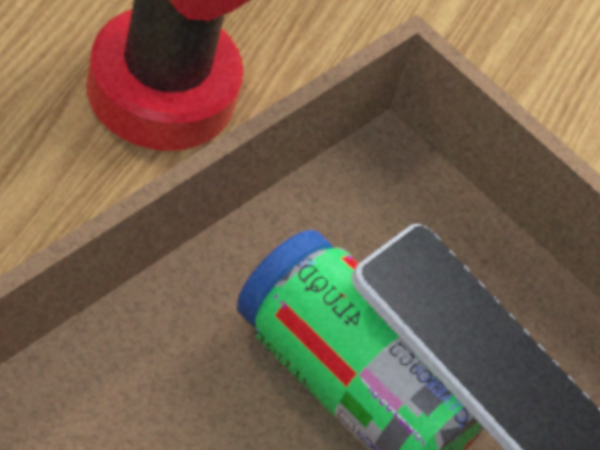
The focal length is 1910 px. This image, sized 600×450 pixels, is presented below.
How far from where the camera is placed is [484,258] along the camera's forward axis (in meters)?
1.15

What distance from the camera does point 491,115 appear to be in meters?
1.13

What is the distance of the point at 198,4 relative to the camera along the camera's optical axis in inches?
41.27

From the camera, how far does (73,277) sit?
1.03m

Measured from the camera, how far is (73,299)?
1.05 m

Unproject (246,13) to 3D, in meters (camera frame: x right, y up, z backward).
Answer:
(-0.035, 0.136, -1.229)

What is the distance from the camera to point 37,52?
3.862 feet

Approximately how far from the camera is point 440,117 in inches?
45.99

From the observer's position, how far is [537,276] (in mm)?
1146

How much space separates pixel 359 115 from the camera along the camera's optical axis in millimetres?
1171
